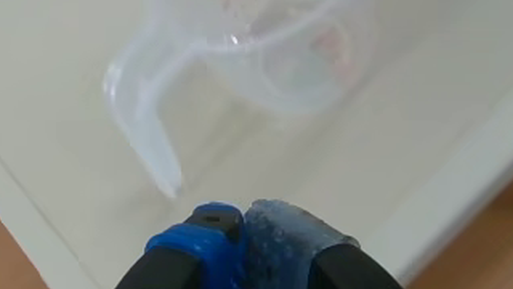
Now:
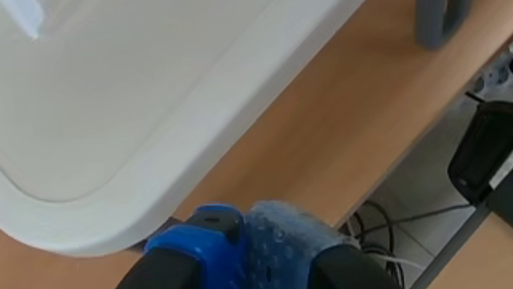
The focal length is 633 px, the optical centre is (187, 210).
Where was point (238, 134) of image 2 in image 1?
out of view
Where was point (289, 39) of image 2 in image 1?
[439, 219]
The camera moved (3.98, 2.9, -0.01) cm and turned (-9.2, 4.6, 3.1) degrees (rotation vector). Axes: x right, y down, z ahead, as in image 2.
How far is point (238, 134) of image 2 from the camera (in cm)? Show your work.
Same point in image 1: out of view, so can't triangulate
Estimated depth ≈ 28.9 cm
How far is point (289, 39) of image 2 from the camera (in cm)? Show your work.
Same point in image 1: (439, 219)
Lens distortion: small
Corrected for the turn = (439, 219) rotated by (9.2, -4.6, -3.1) degrees = (382, 106)
Parallax in x = 382 - 289 = 93 px
Pixels from centre = 382 - 187 = 195 px
Depth = (focal length * move right - pixels from centre * move ahead) / parallax = (633 * 3.98 - 195 * (-0.01)) / 93 = (2519.34 - (-1.95)) / 93 = 2521.29 / 93 = 27.1 cm
